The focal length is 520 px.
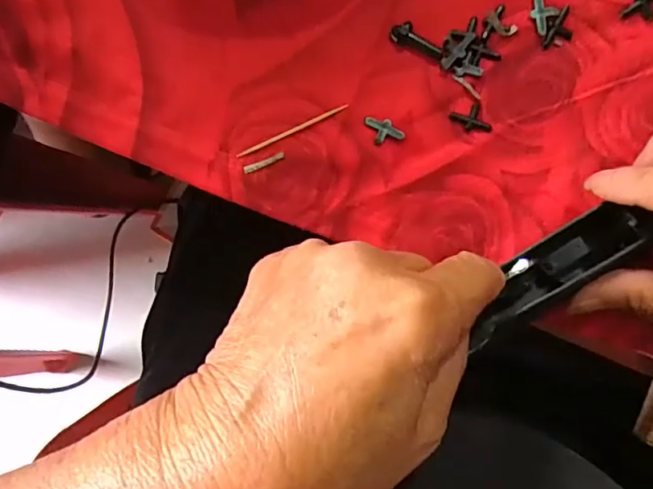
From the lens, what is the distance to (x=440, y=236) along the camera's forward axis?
26.1 centimetres

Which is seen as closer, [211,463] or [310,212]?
[211,463]

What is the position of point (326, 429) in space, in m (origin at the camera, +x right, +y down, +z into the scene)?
(0.000, 0.052, 0.146)

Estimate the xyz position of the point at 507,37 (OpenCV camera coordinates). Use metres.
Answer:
(0.090, -0.103, 0.258)

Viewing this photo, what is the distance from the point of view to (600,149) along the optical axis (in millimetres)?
252

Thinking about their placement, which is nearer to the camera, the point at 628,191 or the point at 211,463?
the point at 211,463

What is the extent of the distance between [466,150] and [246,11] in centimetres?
13.8

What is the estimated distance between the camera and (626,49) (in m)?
0.252

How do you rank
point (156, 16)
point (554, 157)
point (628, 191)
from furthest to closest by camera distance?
point (156, 16), point (554, 157), point (628, 191)

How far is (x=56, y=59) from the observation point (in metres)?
0.286

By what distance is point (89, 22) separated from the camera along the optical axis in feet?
0.938

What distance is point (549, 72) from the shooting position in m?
0.256

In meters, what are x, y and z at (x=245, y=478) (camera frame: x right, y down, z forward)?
(-0.022, 0.065, 0.143)

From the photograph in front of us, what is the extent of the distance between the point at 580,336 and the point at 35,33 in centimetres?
33.0

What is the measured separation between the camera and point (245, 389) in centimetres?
15.5

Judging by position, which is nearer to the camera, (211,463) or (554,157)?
(211,463)

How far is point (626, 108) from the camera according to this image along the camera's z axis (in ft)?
0.827

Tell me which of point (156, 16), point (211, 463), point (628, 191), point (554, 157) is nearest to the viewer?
point (211, 463)

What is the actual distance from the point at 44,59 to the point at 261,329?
0.732 feet

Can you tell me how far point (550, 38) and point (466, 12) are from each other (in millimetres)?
43

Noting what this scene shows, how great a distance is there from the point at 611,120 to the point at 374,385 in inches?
7.57

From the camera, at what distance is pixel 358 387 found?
14.8cm

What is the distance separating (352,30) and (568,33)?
10.7 centimetres
